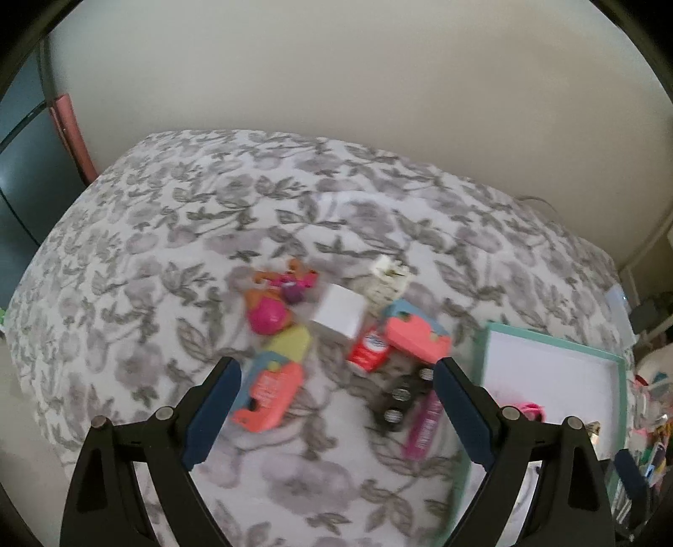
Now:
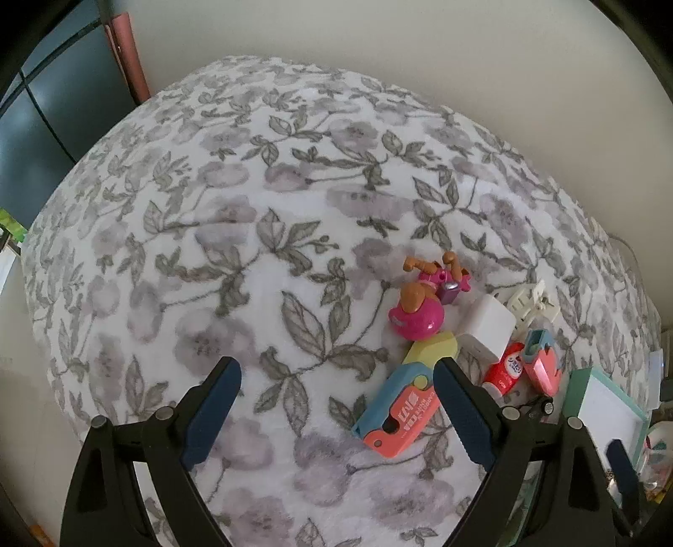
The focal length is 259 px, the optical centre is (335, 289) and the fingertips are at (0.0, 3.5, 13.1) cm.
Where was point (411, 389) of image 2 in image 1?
[263, 372]
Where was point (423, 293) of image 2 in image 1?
[260, 295]
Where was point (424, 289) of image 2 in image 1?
[263, 292]
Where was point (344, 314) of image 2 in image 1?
[218, 326]
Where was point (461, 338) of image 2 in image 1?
[311, 326]
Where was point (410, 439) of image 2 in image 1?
[272, 415]
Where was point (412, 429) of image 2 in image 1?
[273, 407]
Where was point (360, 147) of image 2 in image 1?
[237, 197]
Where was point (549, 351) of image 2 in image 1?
[412, 319]
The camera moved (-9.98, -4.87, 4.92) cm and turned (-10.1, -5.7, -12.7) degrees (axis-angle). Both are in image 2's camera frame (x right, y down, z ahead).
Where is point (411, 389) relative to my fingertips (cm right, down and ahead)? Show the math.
Match in image 1: (263, 372)
Lens distortion: too large to triangulate
Depth by eye ≈ 16.5 cm
Right of the camera ≈ 5.3 cm
Down from the camera ≈ 6.9 cm
From the fingertips = (right, down, depth) - fingertips = (5.3, 6.9, 16.5) - (0.0, 3.5, 13.1) = (5.3, 3.4, 3.4) cm
If I closed now, would that point be between the fingertips? no
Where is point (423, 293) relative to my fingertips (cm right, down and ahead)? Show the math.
Match in image 1: (260, 295)
Lens distortion: small
Without the rotation = (260, 295) rotated by (10.1, 5.7, 12.7) degrees = (292, 236)
Disparity in x = 292 - 423 = -131 px
Pixels from centre = 292 - 335 = -43 px
Depth = (focal length · move right - pixels from centre · move ahead) / disparity = (259 · (-9.98) - (-43) · 4.92) / (-131) = (-2584.82 - (-211.56)) / (-131) = -2373.26 / (-131) = 18.1 cm
Right of the camera ≈ 6.4 cm
Down from the camera ≈ 0.3 cm
From the fingertips = (right, down, depth) - fingertips = (6.4, 0.3, 18.1) - (0.0, 3.5, 13.1) = (6.4, -3.2, 5.0) cm
If I closed now, would that point be between the fingertips? no
